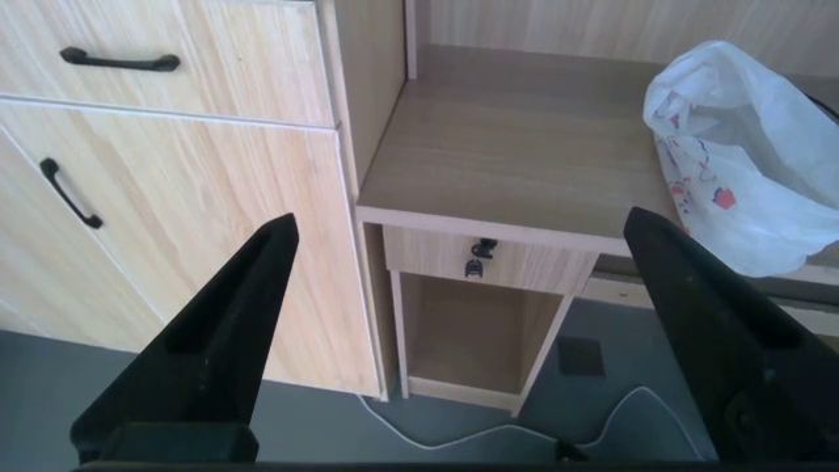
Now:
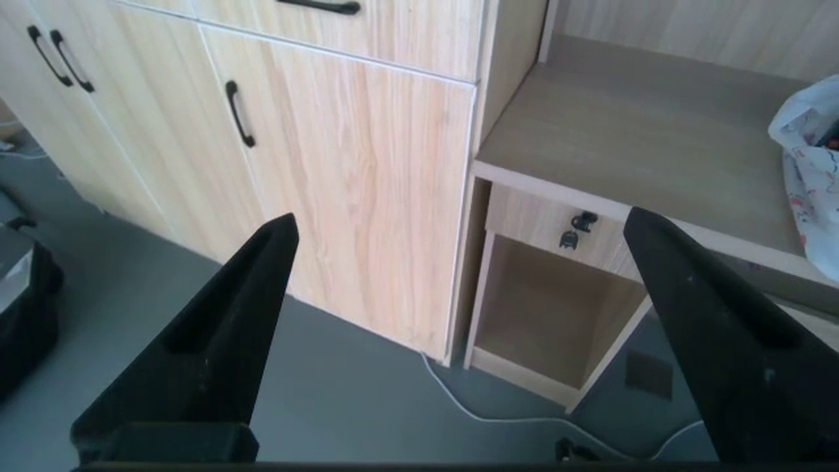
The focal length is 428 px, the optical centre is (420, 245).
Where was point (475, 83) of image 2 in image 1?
[335, 127]
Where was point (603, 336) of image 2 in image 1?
[530, 338]
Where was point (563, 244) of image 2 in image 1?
[468, 273]
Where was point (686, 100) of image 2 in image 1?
[559, 98]
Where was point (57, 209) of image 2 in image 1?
out of view
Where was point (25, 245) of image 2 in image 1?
out of view
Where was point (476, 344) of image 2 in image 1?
[410, 374]
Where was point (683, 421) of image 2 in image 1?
[621, 393]
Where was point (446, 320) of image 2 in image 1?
[371, 361]
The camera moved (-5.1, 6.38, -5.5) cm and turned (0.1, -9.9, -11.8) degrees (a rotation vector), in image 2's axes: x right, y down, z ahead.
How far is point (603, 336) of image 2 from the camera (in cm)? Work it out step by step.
Same point in image 1: (530, 338)
Lens distortion: small
Without the rotation = (530, 338) rotated by (-0.1, 9.9, 11.8) degrees = (589, 374)
Disparity in y = 374 - 336 = 38 px
Pixels from centre = 374 - 245 = 129 px
Depth = (focal length · move down - pixels from centre · move ahead) / disparity = (428 · 6.38 - 129 · (-5.5)) / 38 = (2730.64 - (-709.5)) / 38 = 3440.14 / 38 = 90.5 cm
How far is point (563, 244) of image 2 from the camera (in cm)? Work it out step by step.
Same point in image 1: (468, 273)
Lens distortion: small
Without the rotation = (468, 273) rotated by (-0.1, 9.9, 11.8) degrees = (537, 292)
Disparity in y = 292 - 244 = 48 px
Pixels from centre = 292 - 245 = 47 px
Depth = (focal length · move down - pixels from centre · move ahead) / disparity = (428 · 6.38 - 47 · (-5.5)) / 48 = (2730.64 - (-258.5)) / 48 = 2989.14 / 48 = 62.3 cm
